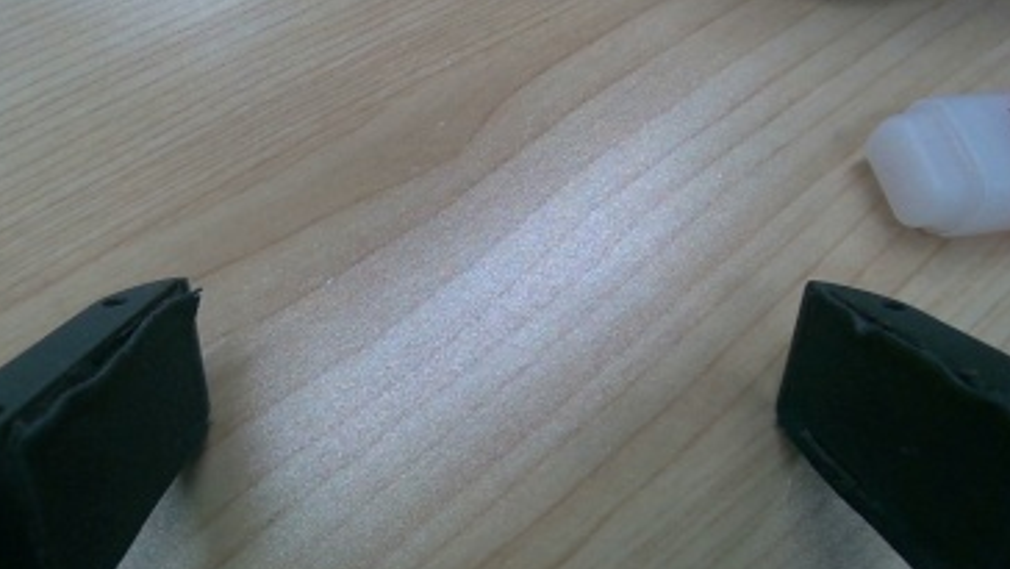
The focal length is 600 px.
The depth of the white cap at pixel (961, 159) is 101 millimeters.
